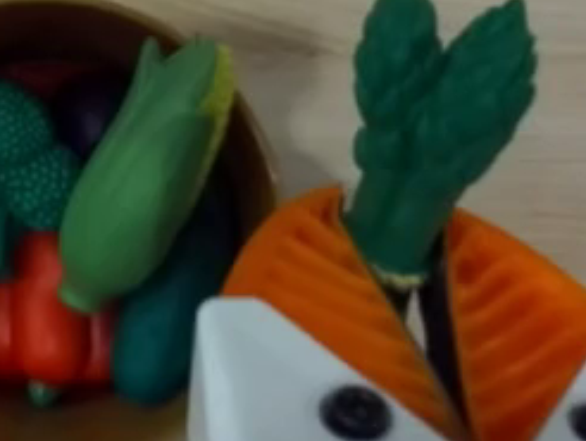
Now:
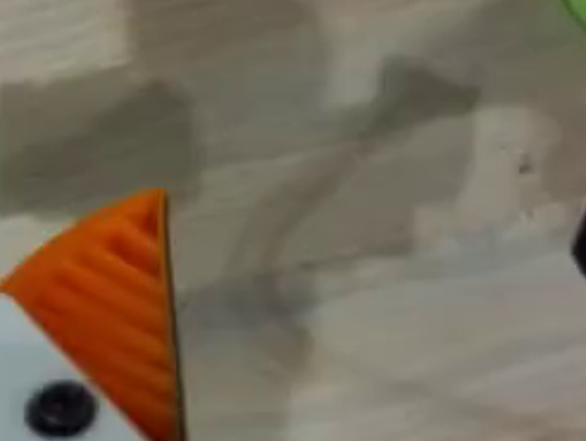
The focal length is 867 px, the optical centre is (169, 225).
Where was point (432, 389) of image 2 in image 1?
out of view
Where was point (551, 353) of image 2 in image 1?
out of view
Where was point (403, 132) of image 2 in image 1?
out of view
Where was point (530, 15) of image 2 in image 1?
out of view
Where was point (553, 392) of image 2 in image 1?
out of view
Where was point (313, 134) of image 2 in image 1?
out of view
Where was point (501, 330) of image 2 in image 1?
out of view
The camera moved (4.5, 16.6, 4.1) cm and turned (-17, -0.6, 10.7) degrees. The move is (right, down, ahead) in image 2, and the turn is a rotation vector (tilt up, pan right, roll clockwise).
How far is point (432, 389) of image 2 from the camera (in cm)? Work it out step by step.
Same point in image 1: out of view, so can't triangulate
Depth by eye ≈ 37.9 cm
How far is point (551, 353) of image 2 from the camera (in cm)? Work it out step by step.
Same point in image 1: out of view, so can't triangulate
Depth by eye ≈ 38.2 cm
